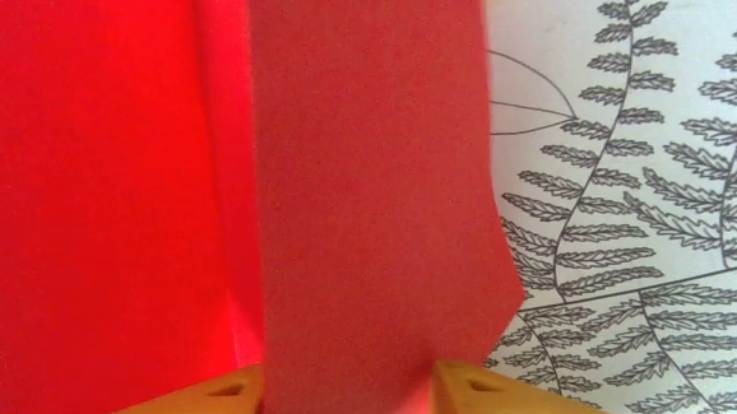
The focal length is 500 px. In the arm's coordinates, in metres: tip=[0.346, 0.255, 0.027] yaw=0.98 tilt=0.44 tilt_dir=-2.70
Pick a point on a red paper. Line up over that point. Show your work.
Red paper: at (386, 269)
Spot straight below the gripper: (356, 388)
Gap right in the picture: about 0.008 m
Gap up in the picture: about 0.027 m
Picture right, in the arm's axes = (cos(yaw), sin(yaw)) = (cos(0.98), sin(0.98)) = (0.557, 0.830)
Picture up, in the arm's axes = (-sin(yaw), cos(yaw)) = (-0.830, 0.557)
Move = gap right * picture right + gap up * picture up = 0.008 * (0.557, 0.830) + 0.027 * (-0.830, 0.557) = (-0.018, 0.022) m
Target = tip + move = (0.346, 0.255) + (-0.018, 0.022) = (0.328, 0.277) m
Distance to move = sqrt((-0.018)^2 + 0.022^2) = 0.028 m
Lined up already (within 0.02 m)? 0.028 >= 0.02, so no
